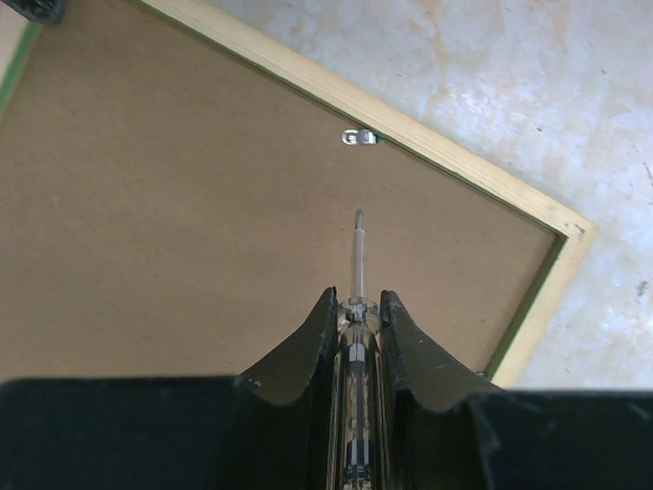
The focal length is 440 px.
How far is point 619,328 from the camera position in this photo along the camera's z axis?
0.919 ft

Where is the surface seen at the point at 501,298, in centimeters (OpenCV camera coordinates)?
(10.8, 3.3, 26.2)

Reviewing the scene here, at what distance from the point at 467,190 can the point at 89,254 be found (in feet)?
0.705

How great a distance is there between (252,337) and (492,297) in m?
0.145

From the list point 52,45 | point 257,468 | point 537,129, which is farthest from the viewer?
point 537,129

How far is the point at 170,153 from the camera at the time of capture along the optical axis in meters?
0.244

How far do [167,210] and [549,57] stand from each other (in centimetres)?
24.1

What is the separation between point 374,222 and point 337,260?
3.1cm

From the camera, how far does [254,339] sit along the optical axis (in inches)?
10.19

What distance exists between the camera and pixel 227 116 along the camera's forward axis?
24.3cm

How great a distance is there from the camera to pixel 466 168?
249 millimetres

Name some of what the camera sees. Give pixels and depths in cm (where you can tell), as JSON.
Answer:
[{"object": "small metal clip", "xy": [359, 138], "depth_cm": 24.7}, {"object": "clear-handled screwdriver", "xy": [357, 250]}]

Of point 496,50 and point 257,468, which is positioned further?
point 496,50

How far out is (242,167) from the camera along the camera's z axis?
0.808ft

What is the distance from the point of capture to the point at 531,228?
258 mm

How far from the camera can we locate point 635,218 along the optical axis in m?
0.271

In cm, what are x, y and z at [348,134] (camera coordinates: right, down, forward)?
(1.3, -6.2, 24.7)

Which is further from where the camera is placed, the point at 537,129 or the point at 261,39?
the point at 537,129
